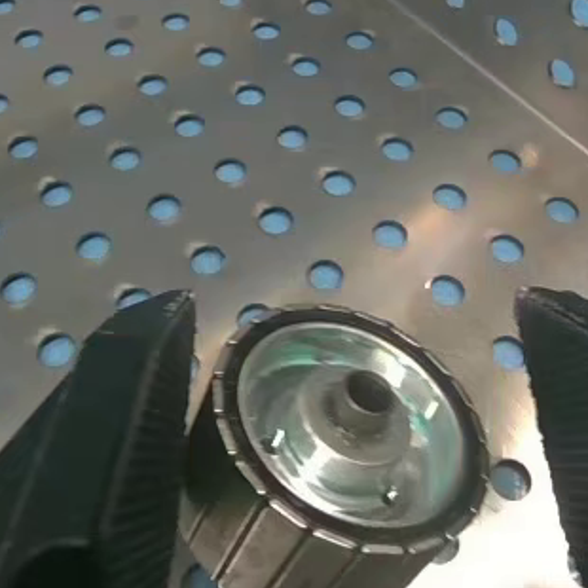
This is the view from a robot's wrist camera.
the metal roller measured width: 1.7 inches
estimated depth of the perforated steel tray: 7.5 inches
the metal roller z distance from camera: 3.8 inches
